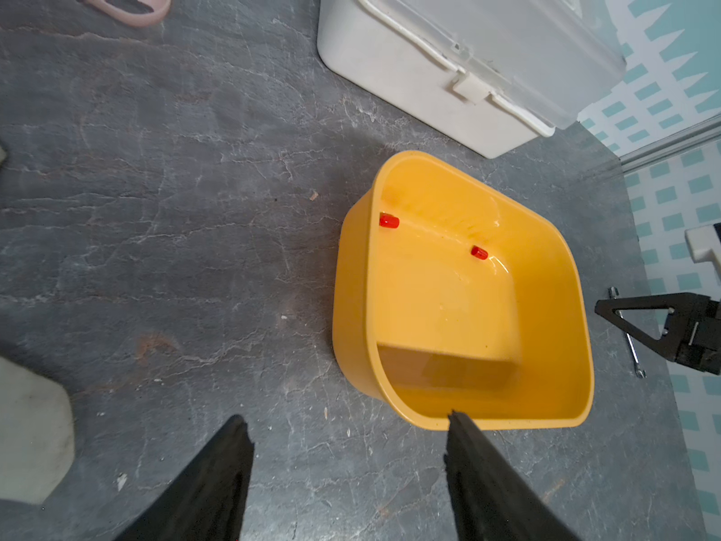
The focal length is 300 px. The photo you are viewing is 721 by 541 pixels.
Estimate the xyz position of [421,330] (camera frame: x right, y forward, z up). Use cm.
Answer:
(5.1, 26.0, -4.7)

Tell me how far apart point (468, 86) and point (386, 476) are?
300 millimetres

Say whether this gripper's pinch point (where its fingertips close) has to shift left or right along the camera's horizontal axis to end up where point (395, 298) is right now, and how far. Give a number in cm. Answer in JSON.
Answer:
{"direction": "right", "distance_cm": 3.4}

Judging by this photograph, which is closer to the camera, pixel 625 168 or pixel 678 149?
pixel 678 149

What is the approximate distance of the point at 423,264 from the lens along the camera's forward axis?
27.8 cm

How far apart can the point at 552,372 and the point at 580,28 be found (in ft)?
0.902

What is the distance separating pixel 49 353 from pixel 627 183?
1017 millimetres

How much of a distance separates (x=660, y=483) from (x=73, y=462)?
2.218 ft

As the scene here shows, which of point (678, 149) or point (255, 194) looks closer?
point (255, 194)

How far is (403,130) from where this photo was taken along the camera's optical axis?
1.002ft

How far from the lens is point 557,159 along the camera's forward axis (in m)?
0.510

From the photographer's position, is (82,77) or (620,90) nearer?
(82,77)

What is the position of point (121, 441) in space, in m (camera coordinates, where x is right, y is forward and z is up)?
(-0.116, 0.142, -0.077)

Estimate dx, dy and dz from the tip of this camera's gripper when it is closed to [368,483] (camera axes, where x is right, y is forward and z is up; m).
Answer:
(0.011, 0.114, -0.088)

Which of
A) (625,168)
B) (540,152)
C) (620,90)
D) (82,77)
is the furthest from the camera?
(625,168)

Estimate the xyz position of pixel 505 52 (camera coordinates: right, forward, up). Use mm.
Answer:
(116, 247, 165)

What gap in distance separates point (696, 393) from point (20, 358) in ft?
3.020

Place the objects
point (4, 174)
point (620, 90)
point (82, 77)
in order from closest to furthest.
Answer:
point (4, 174) → point (82, 77) → point (620, 90)

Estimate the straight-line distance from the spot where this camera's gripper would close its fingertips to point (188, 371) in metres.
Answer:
0.112

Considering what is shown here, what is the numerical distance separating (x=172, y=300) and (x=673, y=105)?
0.896m

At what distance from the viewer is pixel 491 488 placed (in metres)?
0.070

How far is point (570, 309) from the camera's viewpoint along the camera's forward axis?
30.4 centimetres

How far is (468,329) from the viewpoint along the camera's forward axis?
29.5cm

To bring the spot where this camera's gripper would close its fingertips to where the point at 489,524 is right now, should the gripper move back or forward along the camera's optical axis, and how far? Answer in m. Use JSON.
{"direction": "back", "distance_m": 0.024}

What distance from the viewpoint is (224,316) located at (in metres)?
0.179

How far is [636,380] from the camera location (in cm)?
49.3

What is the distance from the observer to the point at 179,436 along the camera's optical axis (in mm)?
155
